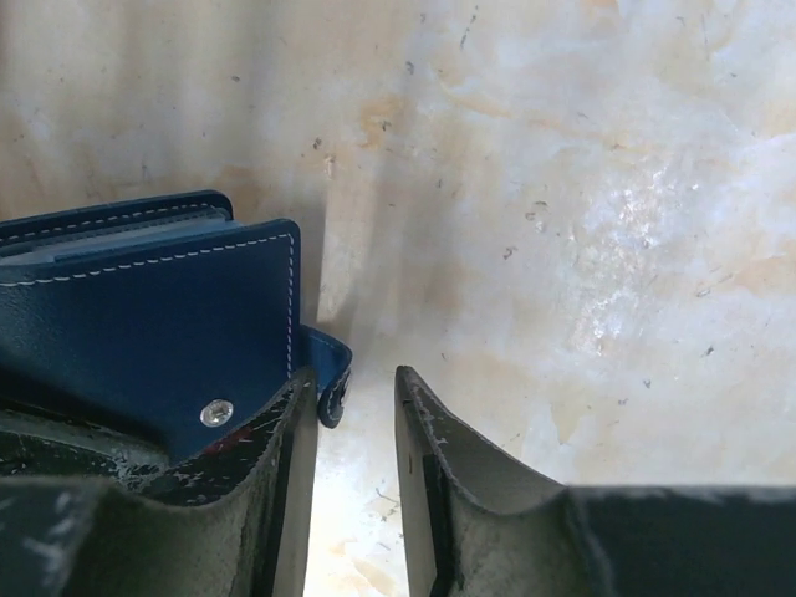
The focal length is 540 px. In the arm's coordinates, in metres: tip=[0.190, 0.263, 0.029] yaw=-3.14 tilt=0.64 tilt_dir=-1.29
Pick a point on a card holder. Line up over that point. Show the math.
Card holder: pixel (120, 311)
Spot straight below the gripper: (368, 355)
Offset right in the picture ≈ -0.045 m
Offset up in the picture ≈ 0.025 m
Picture right, in the arm's axes = (cos(yaw), sin(yaw)) = (cos(-3.14), sin(-3.14)) = (-1.000, -0.002)
Picture up, in the arm's axes = (-sin(yaw), cos(yaw)) = (0.002, -1.000)
Move = offset right × picture right + offset up × picture up = -0.045 × (-1.000, -0.002) + 0.025 × (0.002, -1.000) = (0.045, -0.025) m
Goal = tip + move = (0.190, 0.263) + (0.045, -0.025) = (0.235, 0.238) m
Distance to move = √(0.045² + (-0.025)²) = 0.051 m
Already lined up (within 0.02 m)? 0.051 ≥ 0.02, so no
